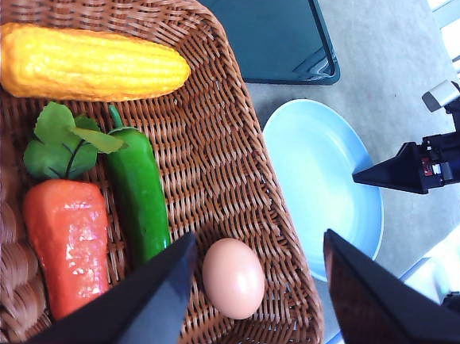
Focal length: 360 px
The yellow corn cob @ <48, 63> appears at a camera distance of 20.9 cm.
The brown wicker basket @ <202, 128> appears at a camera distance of 31.0 cm.
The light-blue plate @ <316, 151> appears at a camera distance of 44.4 cm.
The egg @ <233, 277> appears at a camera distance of 25.7 cm.
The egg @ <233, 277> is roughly 4.5 cm across.
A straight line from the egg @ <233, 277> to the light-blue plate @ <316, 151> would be 22.5 cm long.
